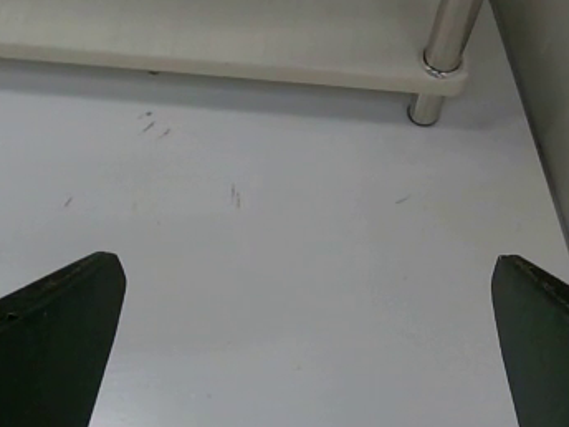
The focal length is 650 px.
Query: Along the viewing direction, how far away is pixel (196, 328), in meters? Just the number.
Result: 0.432
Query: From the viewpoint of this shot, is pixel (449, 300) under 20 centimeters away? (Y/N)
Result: N
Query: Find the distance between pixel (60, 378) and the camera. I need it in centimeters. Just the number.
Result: 12.1
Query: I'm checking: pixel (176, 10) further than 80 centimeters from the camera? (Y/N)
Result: N
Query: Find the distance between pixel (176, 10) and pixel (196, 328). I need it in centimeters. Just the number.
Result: 22.0
